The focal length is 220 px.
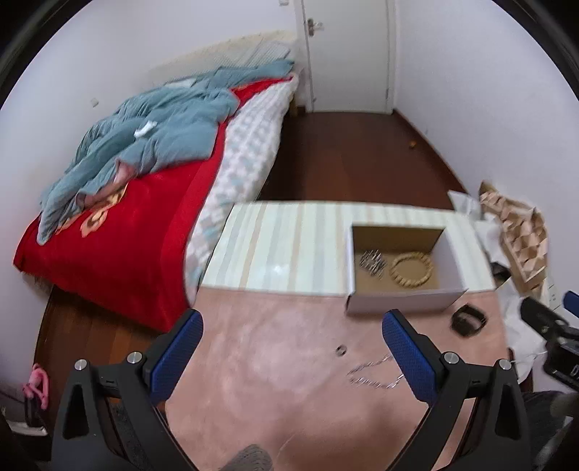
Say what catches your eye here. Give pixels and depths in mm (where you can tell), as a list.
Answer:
- cardboard box (402, 303): 281 mm
- silver chain (372, 263)
- thin silver necklace (373, 373)
- wooden bead bracelet (413, 270)
- black band (469, 320)

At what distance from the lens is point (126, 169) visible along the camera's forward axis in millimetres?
548

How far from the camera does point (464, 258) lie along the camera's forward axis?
34.9 cm

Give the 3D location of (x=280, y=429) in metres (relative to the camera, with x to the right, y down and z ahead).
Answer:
(-0.015, 0.248, 0.224)

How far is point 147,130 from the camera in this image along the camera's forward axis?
1.935 feet

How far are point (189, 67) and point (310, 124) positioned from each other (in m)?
1.39

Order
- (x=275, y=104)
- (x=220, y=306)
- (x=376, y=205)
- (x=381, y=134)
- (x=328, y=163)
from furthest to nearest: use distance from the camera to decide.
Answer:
(x=381, y=134), (x=328, y=163), (x=275, y=104), (x=376, y=205), (x=220, y=306)

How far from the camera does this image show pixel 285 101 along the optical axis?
1086 mm

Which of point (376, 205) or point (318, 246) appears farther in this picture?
point (376, 205)

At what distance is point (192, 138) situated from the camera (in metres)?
0.56

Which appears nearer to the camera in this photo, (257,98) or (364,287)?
(364,287)

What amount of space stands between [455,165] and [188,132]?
1.49 m

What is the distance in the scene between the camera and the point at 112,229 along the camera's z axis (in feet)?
1.39

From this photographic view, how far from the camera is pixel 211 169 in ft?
1.78

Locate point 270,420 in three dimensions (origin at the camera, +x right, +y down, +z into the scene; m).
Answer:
(-0.028, 0.237, 0.235)

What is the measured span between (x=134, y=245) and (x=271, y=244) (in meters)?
0.30

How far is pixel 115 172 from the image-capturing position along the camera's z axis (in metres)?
0.54

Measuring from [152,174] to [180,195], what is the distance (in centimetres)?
24.1
